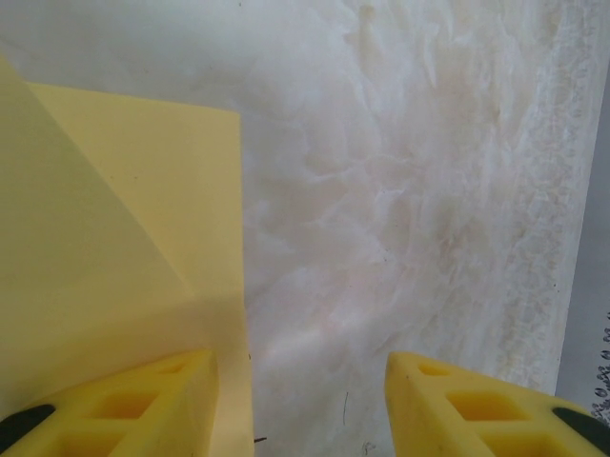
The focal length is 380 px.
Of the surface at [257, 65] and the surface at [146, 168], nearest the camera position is the surface at [146, 168].
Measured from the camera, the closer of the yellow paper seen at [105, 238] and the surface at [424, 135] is the yellow paper seen at [105, 238].
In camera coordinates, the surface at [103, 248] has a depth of 71 millimetres.
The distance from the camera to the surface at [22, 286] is 63 millimetres.
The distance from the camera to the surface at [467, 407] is 71 millimetres.
